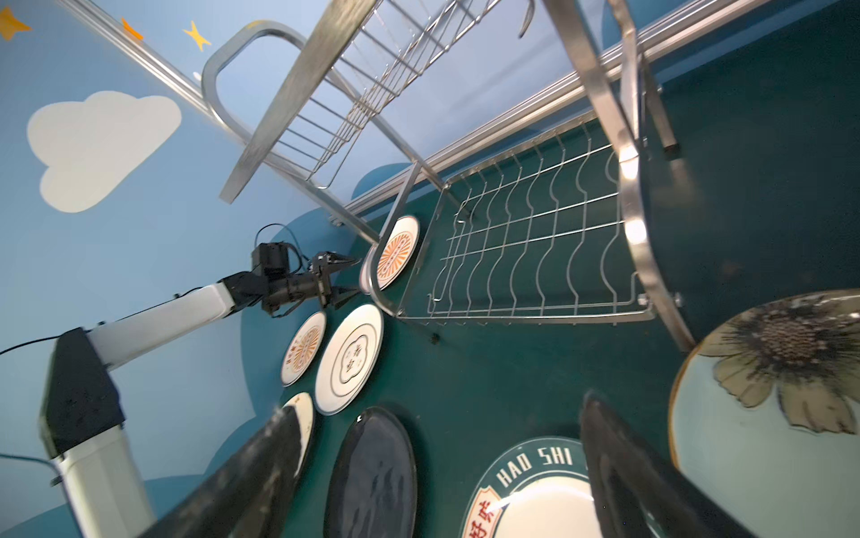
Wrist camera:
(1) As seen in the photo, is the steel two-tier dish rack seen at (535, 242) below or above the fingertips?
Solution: The steel two-tier dish rack seen at (535, 242) appears above the fingertips in the photo.
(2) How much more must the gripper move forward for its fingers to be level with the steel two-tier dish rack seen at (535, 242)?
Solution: Along the tool axis, the steel two-tier dish rack seen at (535, 242) sits beyond the tool tip by 32.0 centimetres.
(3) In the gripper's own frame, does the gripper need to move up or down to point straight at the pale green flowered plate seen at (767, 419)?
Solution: In the end effector's frame, pointing straight at the pale green flowered plate seen at (767, 419) requires the gripper to move down.
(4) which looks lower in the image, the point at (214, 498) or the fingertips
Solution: In the image, the point at (214, 498) appears lower than the fingertips.
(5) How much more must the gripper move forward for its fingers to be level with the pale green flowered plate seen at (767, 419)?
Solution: Along the tool axis, the pale green flowered plate seen at (767, 419) sits beyond the tool tip by 7.1 centimetres.
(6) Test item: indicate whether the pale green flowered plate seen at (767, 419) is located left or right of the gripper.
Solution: Aligning the TCP with the pale green flowered plate seen at (767, 419) requires a shift to the right.
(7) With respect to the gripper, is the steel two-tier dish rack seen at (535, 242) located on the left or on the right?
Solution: Relative to the end effector, the steel two-tier dish rack seen at (535, 242) falls on the right.
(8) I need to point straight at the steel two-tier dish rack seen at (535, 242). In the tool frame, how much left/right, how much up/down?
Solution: The in-plane displacement from the gripper axis to the steel two-tier dish rack seen at (535, 242) amounts to 14.4 centimetres right and 8.9 centimetres down.
